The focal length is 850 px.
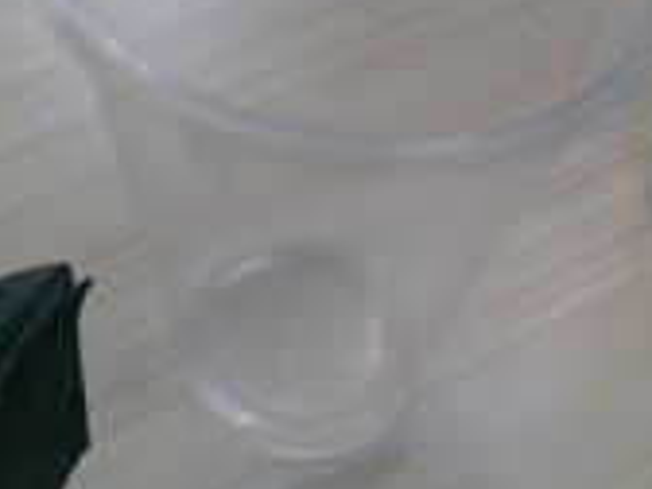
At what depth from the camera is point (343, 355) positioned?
0.553 ft

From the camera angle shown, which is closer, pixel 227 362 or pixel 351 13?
pixel 227 362

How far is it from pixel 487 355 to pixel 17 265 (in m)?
0.098

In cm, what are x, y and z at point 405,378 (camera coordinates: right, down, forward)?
(1.6, 2.7, 16.7)

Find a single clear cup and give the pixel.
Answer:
(351,157)

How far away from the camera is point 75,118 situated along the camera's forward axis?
0.199 m

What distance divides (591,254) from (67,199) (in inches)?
4.61

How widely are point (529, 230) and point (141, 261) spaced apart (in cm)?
8.7

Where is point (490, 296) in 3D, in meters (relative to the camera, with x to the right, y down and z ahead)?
(0.035, 0.011, 0.180)

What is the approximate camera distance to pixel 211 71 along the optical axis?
0.212 metres

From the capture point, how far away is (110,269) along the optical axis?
0.573 ft

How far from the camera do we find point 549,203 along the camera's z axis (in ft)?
0.650

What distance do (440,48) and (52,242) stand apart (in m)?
0.114

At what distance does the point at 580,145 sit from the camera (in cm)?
21.0

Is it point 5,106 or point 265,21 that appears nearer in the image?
point 5,106

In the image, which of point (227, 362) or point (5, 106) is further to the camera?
point (5, 106)

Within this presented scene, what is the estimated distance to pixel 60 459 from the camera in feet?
0.302

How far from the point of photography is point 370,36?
227mm
